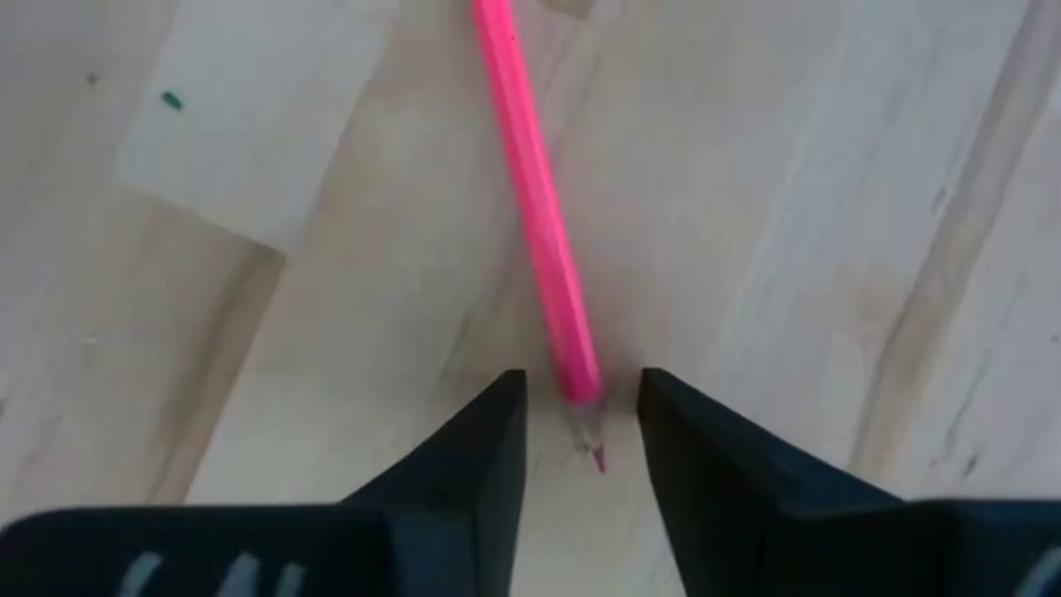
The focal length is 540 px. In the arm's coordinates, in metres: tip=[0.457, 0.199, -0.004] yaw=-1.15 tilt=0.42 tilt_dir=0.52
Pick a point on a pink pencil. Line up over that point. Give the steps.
Pink pencil: at (557, 305)
Where the gripper would land: (594, 391)
Offset right in the picture ~ -0.007 m
Offset up in the picture ~ 0.017 m
Picture right, in the arm's axes = (cos(yaw), sin(yaw)) = (cos(-1.15), sin(-1.15)) = (0.408, -0.913)
Picture up, in the arm's axes = (-sin(yaw), cos(yaw)) = (0.913, 0.408)
Move = offset right * picture right + offset up * picture up = -0.007 * (0.408, -0.913) + 0.017 * (0.913, 0.408) = (0.013, 0.013) m
Goal = tip + move = (0.457, 0.199) + (0.013, 0.013) = (0.470, 0.212) m
Distance to move = sqrt(0.013**2 + 0.013**2) = 0.018 m
Lined up already (within 0.02 m)? 0.018 < 0.02, so yes
